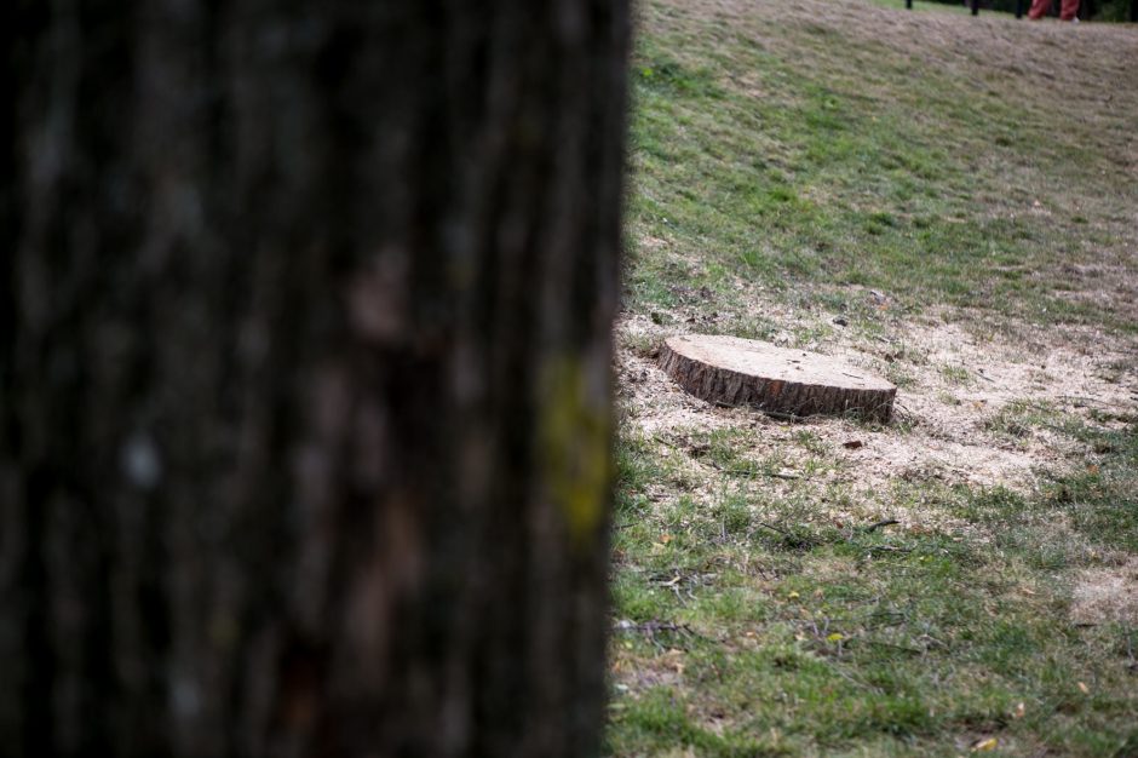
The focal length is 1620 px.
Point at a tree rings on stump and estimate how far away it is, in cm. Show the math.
Location: (774, 378)
Endpoints: (660, 356), (892, 400)
Apparent size = √((892 − 660)² + (400 − 356)²) = 236 px
Real size ≈ 70.0 cm
Depth = focal length × real size / apparent size = 1620 × 70.0 / 236 = 480.5 cm
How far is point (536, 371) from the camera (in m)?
1.77
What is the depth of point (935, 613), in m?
3.54
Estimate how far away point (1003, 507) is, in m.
4.25
